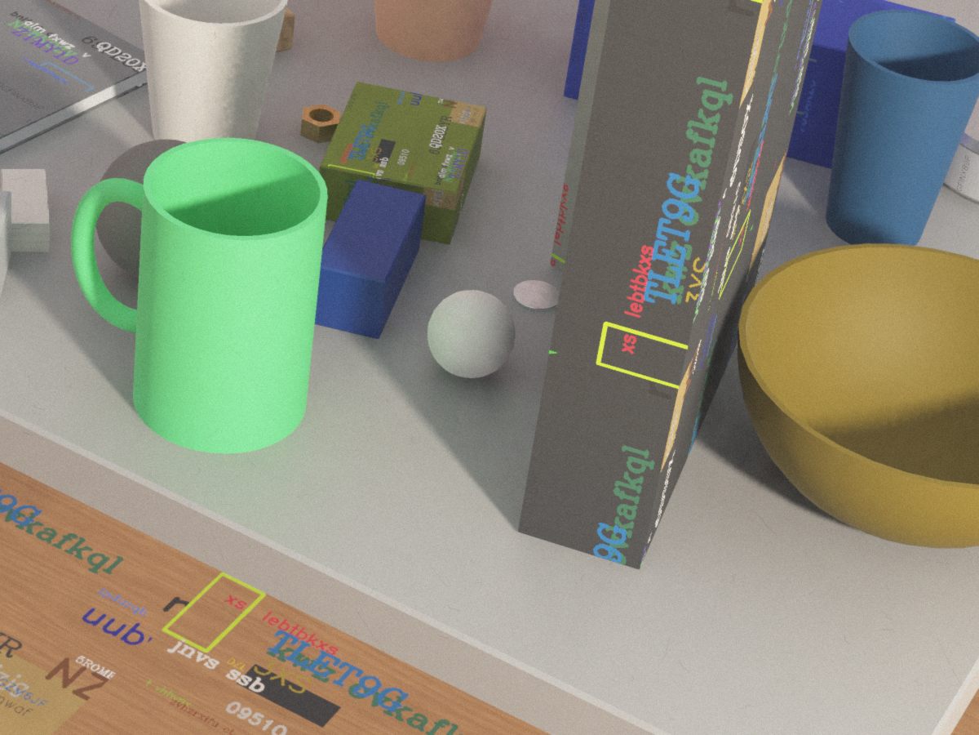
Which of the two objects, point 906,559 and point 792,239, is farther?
point 792,239

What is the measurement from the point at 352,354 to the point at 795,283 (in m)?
0.204

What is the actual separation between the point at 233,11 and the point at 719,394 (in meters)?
0.323

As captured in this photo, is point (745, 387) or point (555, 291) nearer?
point (745, 387)

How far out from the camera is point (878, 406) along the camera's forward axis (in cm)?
114.5

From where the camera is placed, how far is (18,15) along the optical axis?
1320 millimetres

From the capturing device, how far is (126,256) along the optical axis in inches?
44.53

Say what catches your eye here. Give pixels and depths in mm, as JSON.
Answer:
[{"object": "box", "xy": [406, 152], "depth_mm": 1222}]

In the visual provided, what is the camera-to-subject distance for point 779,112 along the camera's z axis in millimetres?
1057

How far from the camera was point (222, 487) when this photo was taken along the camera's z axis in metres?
1.053

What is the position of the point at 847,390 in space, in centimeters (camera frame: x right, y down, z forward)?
(16.4, 1.1, 114.3)

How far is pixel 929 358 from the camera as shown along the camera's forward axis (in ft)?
3.773

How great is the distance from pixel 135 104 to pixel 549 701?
44.7cm

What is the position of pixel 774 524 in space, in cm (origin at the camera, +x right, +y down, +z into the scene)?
(12.3, 6.8, 107.9)

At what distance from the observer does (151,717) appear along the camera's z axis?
1984 mm

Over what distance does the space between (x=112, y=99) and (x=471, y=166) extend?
7.57 inches

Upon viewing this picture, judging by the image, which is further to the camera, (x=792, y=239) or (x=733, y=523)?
(x=792, y=239)

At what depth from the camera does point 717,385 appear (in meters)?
1.147
